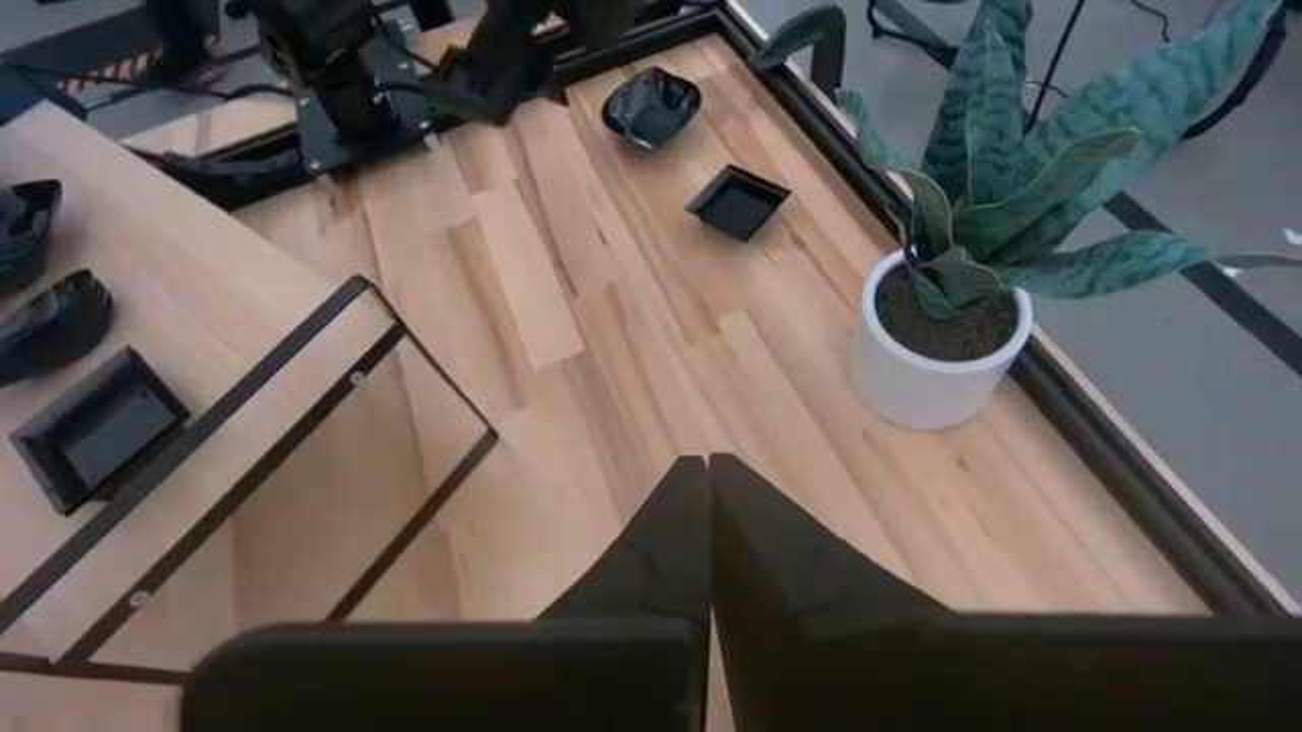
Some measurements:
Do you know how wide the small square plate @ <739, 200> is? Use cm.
5.6 cm

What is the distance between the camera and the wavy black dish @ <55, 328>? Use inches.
13.1 in

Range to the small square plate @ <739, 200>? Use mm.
539 mm

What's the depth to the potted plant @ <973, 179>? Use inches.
12.4 in

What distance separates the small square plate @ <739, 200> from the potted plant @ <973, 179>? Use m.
0.242 m

